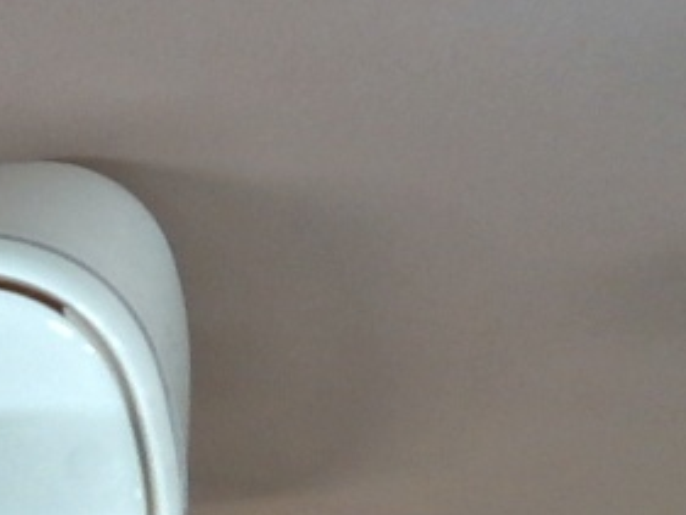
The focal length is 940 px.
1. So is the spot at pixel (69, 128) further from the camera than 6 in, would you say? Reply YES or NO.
YES
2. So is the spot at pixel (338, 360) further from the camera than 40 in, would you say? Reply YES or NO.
NO
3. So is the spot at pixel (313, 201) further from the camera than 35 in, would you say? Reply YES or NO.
NO
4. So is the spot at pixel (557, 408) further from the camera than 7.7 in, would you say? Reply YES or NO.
YES
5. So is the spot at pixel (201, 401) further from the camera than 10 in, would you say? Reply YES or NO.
YES
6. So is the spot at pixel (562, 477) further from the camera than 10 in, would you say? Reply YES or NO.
YES
